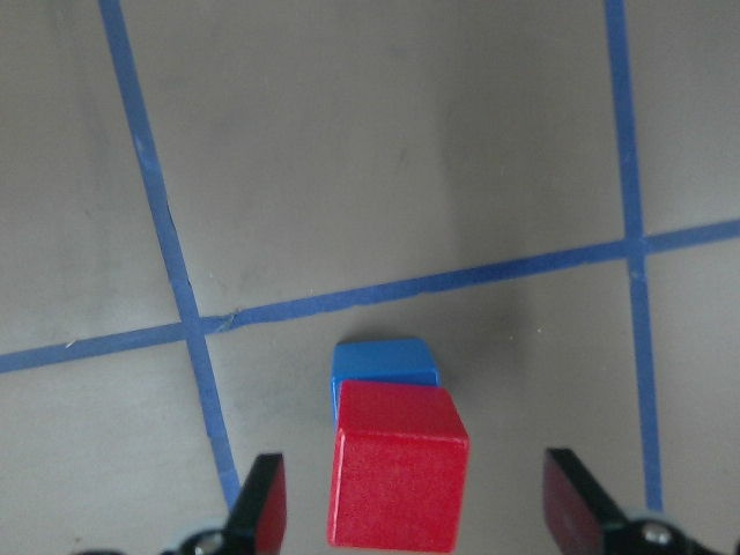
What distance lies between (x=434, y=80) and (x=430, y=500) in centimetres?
19.1

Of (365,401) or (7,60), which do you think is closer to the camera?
(365,401)

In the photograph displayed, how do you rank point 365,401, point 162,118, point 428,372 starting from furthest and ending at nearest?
point 162,118, point 428,372, point 365,401

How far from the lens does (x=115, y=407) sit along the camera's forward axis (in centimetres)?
28.9

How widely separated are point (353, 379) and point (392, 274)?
65 millimetres

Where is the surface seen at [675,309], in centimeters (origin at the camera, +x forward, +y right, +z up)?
(29.1, 16.3, -1.9)

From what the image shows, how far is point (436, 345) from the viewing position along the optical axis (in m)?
0.289

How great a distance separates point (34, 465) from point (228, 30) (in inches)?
10.03

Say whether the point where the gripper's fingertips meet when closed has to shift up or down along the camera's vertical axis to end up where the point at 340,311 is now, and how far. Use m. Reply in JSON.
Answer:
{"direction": "up", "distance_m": 0.040}

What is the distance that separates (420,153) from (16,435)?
26.5 cm

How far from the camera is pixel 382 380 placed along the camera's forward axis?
0.794 feet

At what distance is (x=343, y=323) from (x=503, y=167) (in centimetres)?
11.6

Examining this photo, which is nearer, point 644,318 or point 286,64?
point 286,64

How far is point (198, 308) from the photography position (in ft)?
0.921

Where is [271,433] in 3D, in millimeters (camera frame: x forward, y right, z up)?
(295, -58, -88)

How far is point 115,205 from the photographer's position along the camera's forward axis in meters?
0.269

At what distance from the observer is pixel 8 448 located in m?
0.291

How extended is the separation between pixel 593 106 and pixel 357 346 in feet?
0.562

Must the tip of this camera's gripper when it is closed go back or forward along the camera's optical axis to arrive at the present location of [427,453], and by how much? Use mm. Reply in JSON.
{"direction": "forward", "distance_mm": 36}

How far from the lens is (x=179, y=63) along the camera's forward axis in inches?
10.14

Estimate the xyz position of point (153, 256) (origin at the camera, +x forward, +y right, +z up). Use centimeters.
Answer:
(27.5, -11.5, 0.9)

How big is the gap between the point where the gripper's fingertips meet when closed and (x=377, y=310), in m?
0.132

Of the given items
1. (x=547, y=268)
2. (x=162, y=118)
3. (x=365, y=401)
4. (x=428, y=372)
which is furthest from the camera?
(x=547, y=268)

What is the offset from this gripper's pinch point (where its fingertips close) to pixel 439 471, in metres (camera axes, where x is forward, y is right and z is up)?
(0.037, 0.012, -0.013)

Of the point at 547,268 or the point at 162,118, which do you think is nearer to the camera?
the point at 162,118

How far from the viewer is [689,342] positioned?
0.966ft

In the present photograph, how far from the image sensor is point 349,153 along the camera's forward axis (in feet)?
0.882
